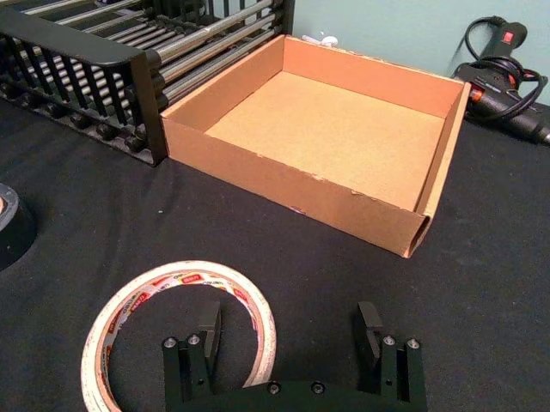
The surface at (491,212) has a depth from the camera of 25.0 cm.
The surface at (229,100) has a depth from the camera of 32.0 cm.
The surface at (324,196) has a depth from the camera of 21.7 cm.
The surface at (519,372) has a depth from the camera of 17.1 cm.
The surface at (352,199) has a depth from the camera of 20.7 cm.
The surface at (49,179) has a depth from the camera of 25.2 cm.
